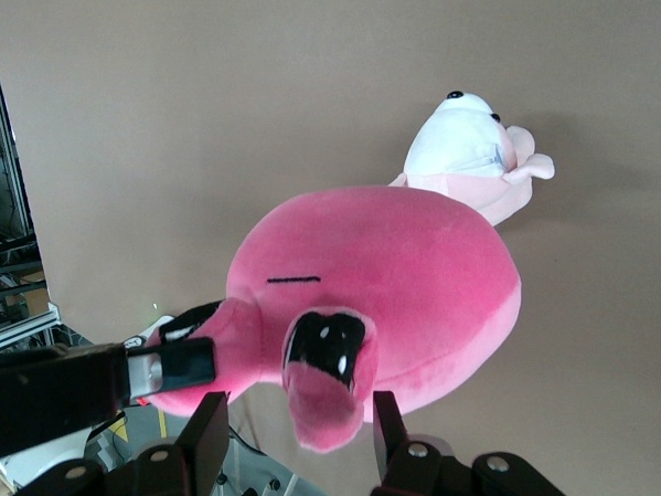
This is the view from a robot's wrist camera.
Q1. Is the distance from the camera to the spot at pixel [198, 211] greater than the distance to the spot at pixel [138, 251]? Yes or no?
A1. No

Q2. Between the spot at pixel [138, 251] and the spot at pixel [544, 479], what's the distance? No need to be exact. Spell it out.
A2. One hundred six centimetres

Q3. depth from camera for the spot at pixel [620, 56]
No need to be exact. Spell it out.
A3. Forty-three centimetres

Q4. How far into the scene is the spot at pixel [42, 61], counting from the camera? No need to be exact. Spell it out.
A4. One hundred two centimetres

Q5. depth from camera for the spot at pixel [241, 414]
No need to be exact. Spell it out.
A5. Ninety-nine centimetres

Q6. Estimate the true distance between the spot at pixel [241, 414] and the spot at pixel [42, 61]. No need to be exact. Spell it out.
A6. Ninety-seven centimetres

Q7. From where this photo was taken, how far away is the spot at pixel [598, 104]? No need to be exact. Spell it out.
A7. Forty-five centimetres

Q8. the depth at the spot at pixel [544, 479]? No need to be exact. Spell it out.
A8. Ten centimetres

